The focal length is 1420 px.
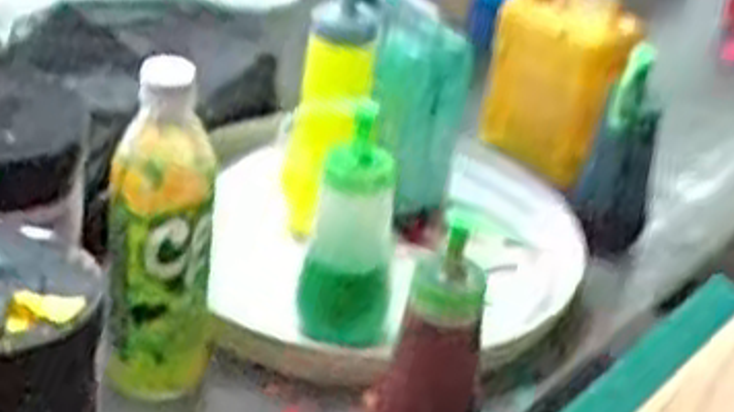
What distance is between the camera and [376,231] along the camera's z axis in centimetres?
85.1

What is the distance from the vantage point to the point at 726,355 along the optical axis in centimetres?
83.6

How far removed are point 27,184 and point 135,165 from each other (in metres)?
0.059

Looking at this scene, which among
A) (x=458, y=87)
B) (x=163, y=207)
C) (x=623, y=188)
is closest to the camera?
(x=163, y=207)

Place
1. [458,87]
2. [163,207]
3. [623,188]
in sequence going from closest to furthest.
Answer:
[163,207] → [458,87] → [623,188]

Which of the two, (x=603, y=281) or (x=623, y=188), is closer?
(x=603, y=281)

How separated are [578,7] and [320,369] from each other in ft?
1.164

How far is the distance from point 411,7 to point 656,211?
25.7cm

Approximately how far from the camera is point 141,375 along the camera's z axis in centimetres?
82.2

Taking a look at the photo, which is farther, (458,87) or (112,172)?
(458,87)

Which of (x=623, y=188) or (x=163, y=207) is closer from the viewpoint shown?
(x=163, y=207)

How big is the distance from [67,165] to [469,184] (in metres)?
0.343

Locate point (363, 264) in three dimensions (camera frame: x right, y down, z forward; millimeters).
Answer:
(-2, 36, 871)

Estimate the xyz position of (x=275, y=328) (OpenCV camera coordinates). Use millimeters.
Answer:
(-76, 101, 1164)

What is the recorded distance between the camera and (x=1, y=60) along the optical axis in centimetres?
91.4

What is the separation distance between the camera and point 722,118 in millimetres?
1184

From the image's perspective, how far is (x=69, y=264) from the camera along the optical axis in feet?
2.181

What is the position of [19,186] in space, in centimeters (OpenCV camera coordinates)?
(-18.8, -1.1, 76.7)

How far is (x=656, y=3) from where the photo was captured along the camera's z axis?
4.799ft

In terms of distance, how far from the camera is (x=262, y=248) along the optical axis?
1.111 metres

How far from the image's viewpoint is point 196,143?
2.566 ft

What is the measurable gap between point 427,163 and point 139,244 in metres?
0.264

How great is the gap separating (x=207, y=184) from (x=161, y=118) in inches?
1.71
